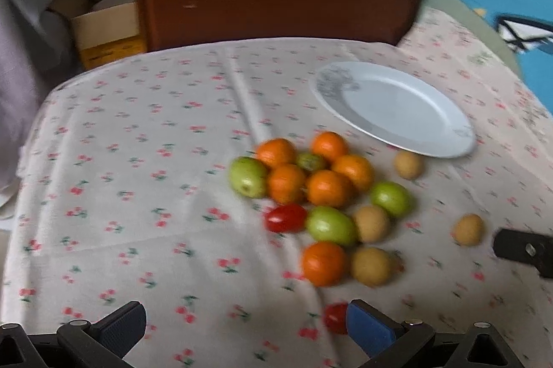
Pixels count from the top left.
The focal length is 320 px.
**Question:** After a quarter turn to the right, which edge would the tan fruit @ (x=372, y=220) be closer to, the bottom or top?
**Answer:** bottom

**Question:** In Hebrew reading order, which of the small red tomato @ (x=287, y=219) or the tan fruit @ (x=372, y=220) would be read first?
**Answer:** the tan fruit

